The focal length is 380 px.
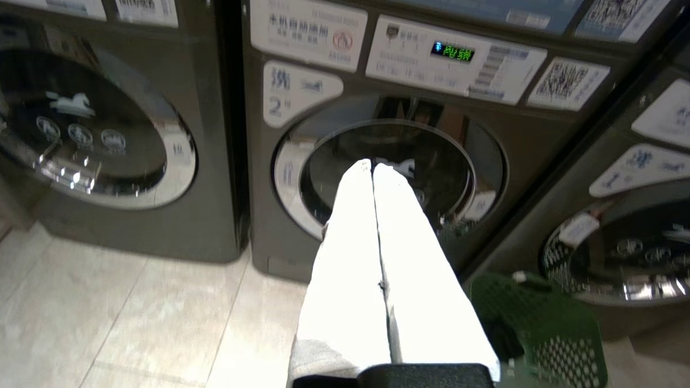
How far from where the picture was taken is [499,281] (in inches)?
45.04

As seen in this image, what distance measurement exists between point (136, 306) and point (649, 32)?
141.8 centimetres

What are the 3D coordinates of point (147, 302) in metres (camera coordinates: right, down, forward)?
(-0.638, 0.351, 1.207)

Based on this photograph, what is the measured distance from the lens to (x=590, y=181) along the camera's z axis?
2.659ft

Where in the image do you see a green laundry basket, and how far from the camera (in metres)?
(539, 330), 1.264 metres

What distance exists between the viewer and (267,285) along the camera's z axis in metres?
1.308

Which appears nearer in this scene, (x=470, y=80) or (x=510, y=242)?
(x=470, y=80)

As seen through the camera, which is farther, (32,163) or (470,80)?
(32,163)

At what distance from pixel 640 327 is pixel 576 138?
2.933 feet

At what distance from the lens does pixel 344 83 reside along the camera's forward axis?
27.14 inches

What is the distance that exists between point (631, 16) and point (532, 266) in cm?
68.9

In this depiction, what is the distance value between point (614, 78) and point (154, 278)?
4.390 feet

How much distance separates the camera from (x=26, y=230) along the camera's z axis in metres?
1.271

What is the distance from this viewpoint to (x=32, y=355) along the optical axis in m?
1.079

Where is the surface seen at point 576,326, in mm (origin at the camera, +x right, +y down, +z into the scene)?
(699, 399, 1145)

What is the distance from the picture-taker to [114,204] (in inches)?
41.57

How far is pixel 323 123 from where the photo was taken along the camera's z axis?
2.539 ft

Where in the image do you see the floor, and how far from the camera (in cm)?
[111, 318], 116.6 cm

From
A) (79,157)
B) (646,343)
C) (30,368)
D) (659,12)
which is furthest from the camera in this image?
(646,343)
